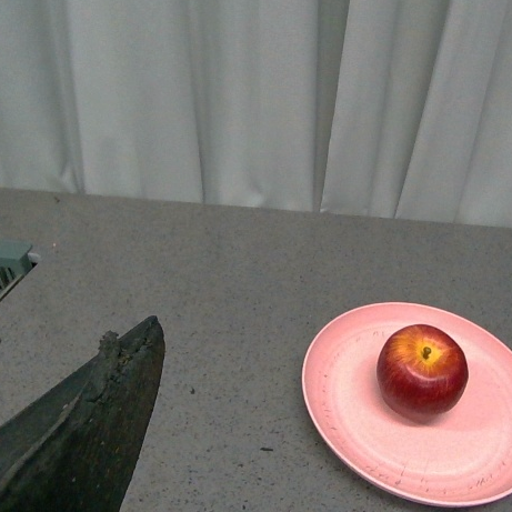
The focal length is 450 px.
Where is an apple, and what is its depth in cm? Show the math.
Position in the image: (421, 368)
Endpoints: (380, 352), (463, 393)
Span in pixels = sqrt((463 - 380)**2 + (393 - 352)**2) = 93 px
Physical span ~ 7.7 cm
Distance = focal length * physical span / span in pixels = 450 * 7.7 / 93 = 37.3 cm
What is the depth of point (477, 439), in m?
0.40
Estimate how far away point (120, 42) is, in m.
0.63
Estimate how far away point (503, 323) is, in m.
0.54
